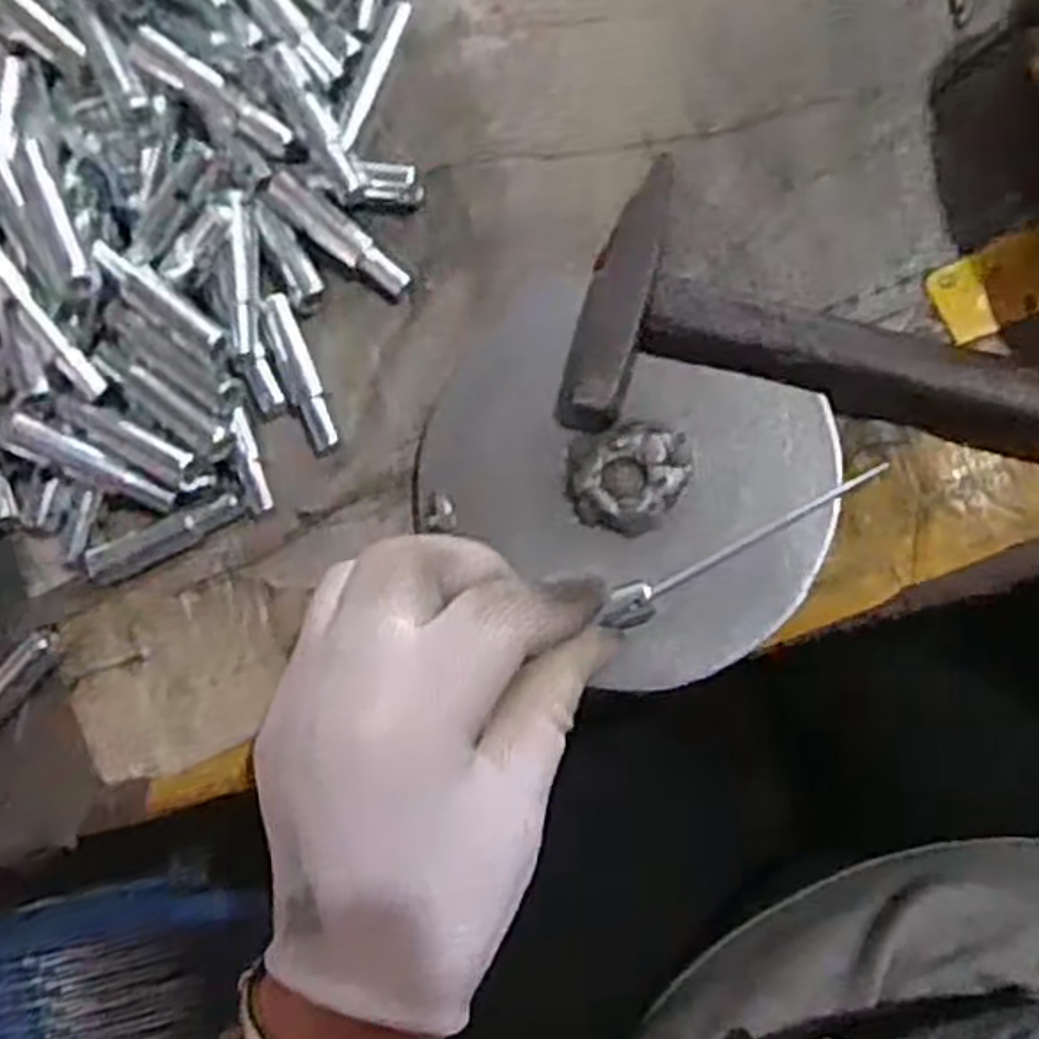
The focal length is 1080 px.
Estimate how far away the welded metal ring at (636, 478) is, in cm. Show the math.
Edge pixels: (565, 475), (692, 475)
True span ~ 3.9 cm
Span in the image = 692 - 565 = 127 px
Distance from the camera = focal length * true span / span in the image = 1080 * 3.9 / 127 = 33.2 cm
